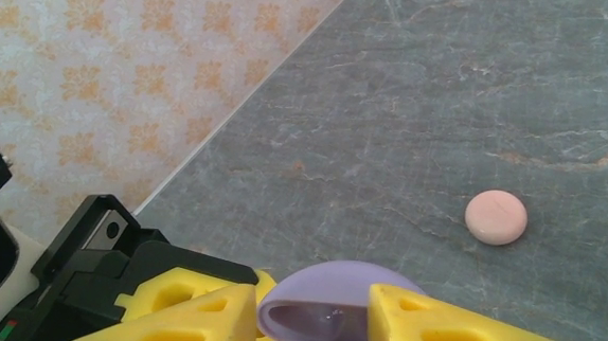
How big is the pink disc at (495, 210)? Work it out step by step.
Physical size ≈ 4.8 cm
Endpoints: (495, 190), (495, 245)
Size in the image = 245 - 190 = 55 px
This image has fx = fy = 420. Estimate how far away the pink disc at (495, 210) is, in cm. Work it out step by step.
Depth = focal length × physical size / size in the image = 420 × 4.8 / 55 = 36.7 cm
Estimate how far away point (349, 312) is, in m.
0.10
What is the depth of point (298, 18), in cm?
75.4
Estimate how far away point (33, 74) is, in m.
0.52
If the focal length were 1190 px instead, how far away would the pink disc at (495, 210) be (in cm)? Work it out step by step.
Depth = focal length × physical size / size in the image = 1190 × 4.8 / 55 = 103.9 cm
